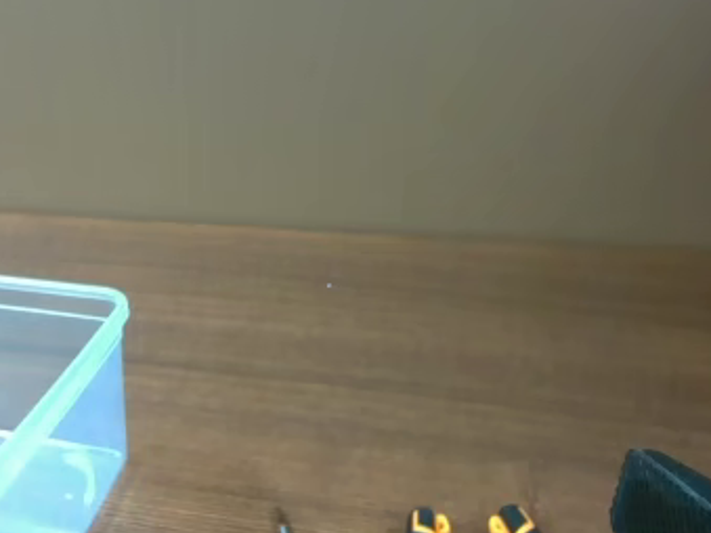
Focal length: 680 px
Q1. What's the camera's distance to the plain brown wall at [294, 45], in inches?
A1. Roughly 22.4 inches

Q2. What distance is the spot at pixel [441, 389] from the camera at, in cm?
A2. Roughly 43.7 centimeters

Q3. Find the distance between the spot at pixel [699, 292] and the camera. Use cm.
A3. Roughly 56.6 centimeters

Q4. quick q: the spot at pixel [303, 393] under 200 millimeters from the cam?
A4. No

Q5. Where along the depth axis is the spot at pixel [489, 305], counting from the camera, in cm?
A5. Roughly 53.5 centimeters

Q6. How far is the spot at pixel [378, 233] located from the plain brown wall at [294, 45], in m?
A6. Roughly 0.189 meters

